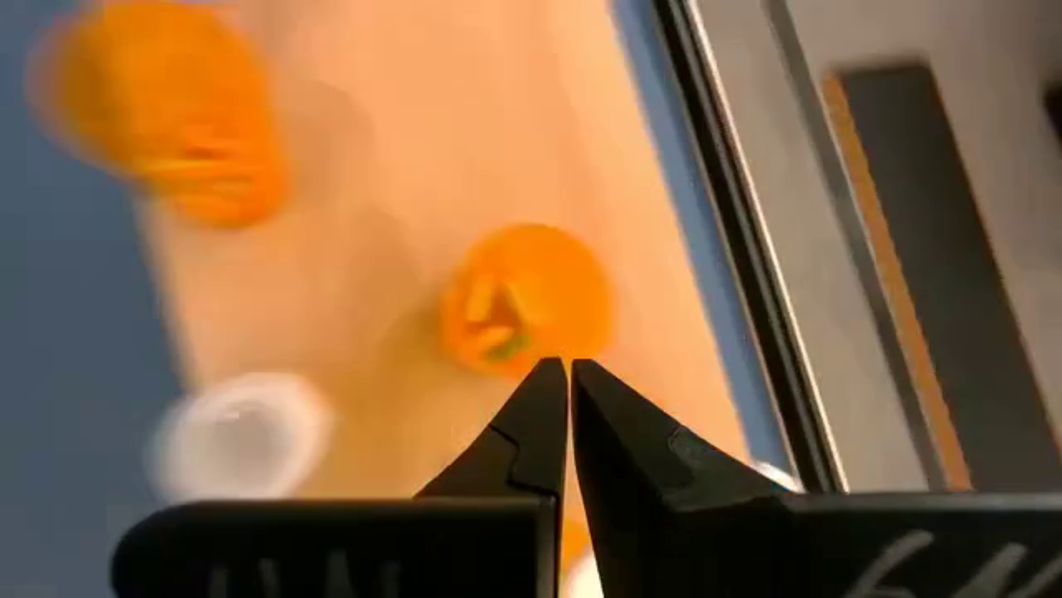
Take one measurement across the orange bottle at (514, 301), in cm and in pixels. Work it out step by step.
Physical size ~ 6.9 cm
Endpoints: (438, 326), (604, 273)
Size in pixels = sqrt((604 - 438)**2 + (326 - 273)**2) = 174 px
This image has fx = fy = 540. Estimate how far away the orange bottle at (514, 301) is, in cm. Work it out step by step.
Depth = focal length * physical size / size in pixels = 540 * 6.9 / 174 = 21.4 cm
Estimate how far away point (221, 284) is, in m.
0.183
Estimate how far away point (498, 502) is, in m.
0.037
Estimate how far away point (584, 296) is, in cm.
21.4
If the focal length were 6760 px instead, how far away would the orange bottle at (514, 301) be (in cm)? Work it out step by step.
Depth = focal length * physical size / size in pixels = 6760 * 6.9 / 174 = 268.1 cm
